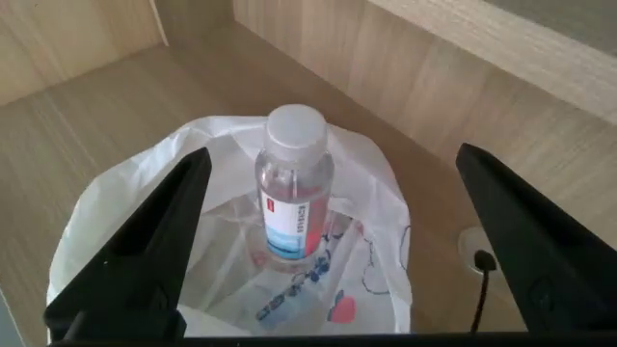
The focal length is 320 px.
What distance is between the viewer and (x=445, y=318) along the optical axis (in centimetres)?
31.6

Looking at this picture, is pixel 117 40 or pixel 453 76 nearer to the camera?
pixel 453 76

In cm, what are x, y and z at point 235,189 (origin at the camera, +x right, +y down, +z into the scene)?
(-8.3, 2.3, 36.7)

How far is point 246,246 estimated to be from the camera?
1.133 ft

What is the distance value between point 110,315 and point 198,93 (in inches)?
19.14

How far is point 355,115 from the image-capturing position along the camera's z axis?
503 mm

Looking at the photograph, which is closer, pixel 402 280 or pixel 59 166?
pixel 402 280

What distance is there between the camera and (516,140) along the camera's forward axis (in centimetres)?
36.2

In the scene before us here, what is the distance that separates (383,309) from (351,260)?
5.5 centimetres

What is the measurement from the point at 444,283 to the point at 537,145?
18.5cm

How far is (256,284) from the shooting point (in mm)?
319

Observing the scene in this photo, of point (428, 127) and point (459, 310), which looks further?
point (428, 127)

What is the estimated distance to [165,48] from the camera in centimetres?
56.8

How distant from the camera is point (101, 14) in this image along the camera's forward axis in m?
0.474

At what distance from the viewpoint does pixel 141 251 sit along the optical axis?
0.076 metres

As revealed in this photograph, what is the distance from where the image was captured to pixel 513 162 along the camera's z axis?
1.239ft

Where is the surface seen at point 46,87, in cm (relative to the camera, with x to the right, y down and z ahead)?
(-40.0, -12.6, 48.0)

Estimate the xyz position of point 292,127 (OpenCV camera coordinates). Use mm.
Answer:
(-9, -25, 188)

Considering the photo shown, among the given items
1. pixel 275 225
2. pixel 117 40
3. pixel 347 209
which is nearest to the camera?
pixel 275 225

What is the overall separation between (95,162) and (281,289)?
0.298 meters

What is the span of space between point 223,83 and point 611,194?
0.522 meters

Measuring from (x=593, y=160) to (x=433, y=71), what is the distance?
191mm

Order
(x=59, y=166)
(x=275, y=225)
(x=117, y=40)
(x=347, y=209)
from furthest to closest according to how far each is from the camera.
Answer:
(x=117, y=40)
(x=59, y=166)
(x=347, y=209)
(x=275, y=225)
